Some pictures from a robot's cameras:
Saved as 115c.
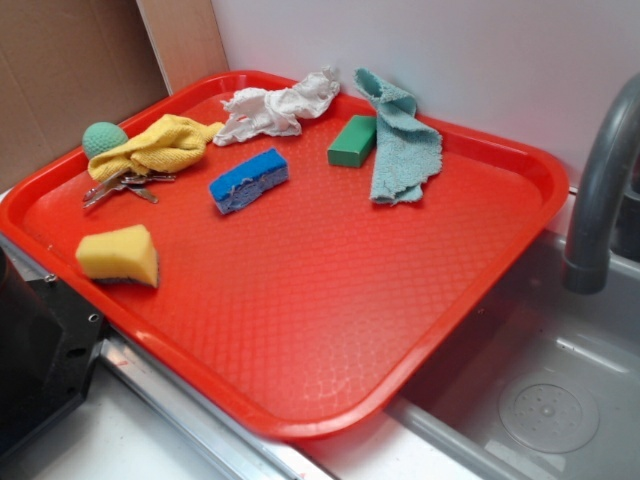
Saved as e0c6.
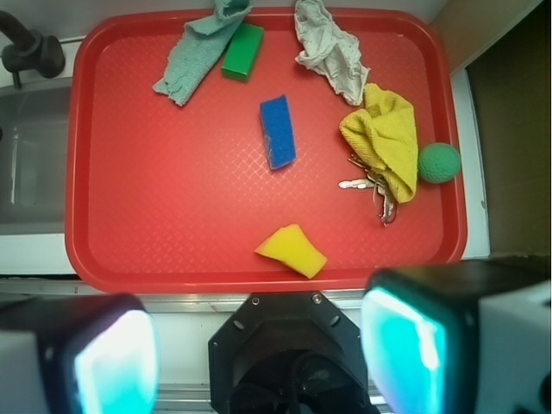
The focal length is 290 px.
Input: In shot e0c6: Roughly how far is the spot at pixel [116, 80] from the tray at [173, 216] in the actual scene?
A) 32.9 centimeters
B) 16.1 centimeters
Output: B
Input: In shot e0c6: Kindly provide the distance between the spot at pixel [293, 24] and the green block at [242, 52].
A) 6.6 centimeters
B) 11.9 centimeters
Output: A
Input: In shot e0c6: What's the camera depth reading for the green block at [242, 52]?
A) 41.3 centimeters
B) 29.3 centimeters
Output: B
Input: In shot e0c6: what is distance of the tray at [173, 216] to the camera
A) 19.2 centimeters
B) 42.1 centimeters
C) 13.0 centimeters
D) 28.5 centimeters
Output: D
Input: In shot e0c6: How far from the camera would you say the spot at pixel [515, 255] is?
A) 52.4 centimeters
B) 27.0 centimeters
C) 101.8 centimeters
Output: B
